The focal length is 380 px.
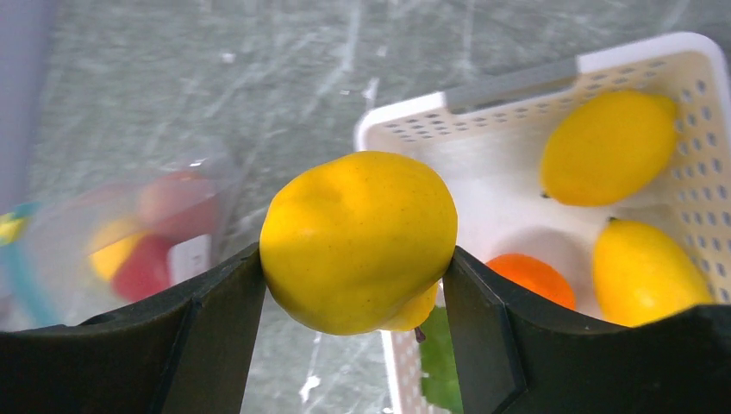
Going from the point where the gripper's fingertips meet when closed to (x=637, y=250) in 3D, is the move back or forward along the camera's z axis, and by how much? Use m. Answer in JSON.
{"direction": "forward", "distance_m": 0.085}

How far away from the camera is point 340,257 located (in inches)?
4.55

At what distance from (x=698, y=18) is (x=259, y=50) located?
1.241ft

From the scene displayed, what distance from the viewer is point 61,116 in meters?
0.514

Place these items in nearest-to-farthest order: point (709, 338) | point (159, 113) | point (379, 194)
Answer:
1. point (709, 338)
2. point (379, 194)
3. point (159, 113)

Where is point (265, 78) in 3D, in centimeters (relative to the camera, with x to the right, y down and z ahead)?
(-11.3, -13.4, 39.4)

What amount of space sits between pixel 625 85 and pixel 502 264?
14.1 cm

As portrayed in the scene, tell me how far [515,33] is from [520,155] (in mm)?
102

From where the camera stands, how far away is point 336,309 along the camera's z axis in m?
0.121

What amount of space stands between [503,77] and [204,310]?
0.214 metres

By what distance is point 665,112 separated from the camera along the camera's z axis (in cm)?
22.7

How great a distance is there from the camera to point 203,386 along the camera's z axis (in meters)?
0.089

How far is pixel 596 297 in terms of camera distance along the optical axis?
0.281 metres

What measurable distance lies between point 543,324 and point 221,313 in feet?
0.260

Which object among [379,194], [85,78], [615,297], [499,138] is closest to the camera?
[379,194]

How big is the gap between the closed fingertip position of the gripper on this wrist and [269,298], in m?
0.273

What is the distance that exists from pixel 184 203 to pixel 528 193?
34.5cm

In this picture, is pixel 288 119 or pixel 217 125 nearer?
pixel 288 119

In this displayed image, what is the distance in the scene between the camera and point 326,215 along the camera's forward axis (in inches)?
4.67

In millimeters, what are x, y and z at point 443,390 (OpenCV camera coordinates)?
(57, 148, 299)

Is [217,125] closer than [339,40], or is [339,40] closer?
[339,40]

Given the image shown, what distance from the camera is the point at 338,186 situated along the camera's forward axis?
0.125 meters

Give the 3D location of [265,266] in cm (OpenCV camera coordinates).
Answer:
(-3.6, 2.1, 12.7)

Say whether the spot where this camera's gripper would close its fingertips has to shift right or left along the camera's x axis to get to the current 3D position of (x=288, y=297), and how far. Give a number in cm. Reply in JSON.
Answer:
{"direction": "left", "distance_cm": 2.2}

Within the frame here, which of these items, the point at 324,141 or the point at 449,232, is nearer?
the point at 449,232

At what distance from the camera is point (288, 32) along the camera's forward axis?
1.258ft

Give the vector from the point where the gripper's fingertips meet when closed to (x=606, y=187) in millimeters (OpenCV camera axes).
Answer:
(156, -30, 89)
